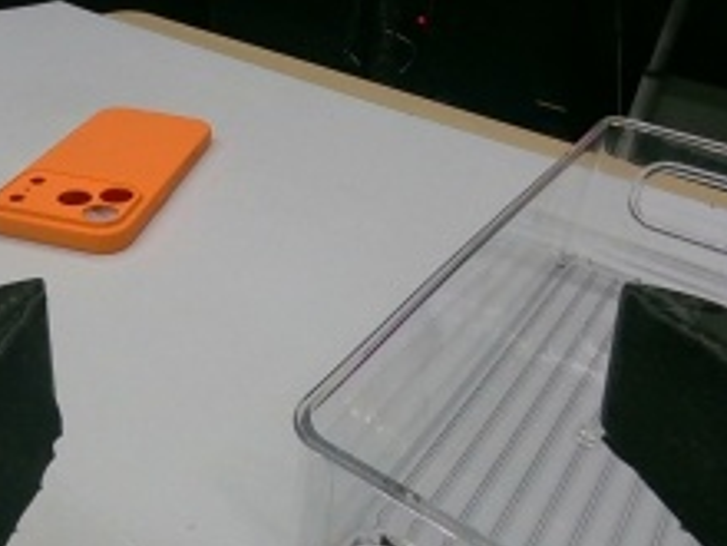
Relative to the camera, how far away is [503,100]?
6.995 ft

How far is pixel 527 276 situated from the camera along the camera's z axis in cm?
31.4

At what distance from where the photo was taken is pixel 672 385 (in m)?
0.091

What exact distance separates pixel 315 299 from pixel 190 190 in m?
0.116

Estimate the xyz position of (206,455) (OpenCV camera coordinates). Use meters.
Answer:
(-0.052, 0.060, 0.232)

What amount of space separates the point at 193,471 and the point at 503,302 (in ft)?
0.447

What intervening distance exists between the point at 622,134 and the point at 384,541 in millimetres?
248

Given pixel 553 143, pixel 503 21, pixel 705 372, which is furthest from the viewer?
pixel 503 21

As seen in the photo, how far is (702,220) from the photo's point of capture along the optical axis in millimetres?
435

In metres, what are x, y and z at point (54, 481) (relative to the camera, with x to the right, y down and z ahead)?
(-0.096, 0.065, 0.212)

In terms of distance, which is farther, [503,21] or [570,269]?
[503,21]

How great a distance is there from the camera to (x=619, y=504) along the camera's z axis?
240 millimetres

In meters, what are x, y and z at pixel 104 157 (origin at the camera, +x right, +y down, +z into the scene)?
(-0.142, -0.063, 0.378)

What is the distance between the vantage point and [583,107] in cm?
201.0

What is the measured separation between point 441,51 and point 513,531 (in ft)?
6.928

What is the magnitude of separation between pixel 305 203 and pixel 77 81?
0.778 ft

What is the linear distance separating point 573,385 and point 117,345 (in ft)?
0.581

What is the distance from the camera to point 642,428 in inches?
3.80

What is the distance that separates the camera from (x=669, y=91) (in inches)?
66.77

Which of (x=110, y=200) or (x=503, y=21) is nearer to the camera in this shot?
(x=110, y=200)

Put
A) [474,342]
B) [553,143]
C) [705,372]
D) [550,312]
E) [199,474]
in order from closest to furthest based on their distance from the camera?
1. [705,372]
2. [199,474]
3. [474,342]
4. [550,312]
5. [553,143]

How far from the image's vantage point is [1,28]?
0.593 meters

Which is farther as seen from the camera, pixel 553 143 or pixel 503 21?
pixel 503 21
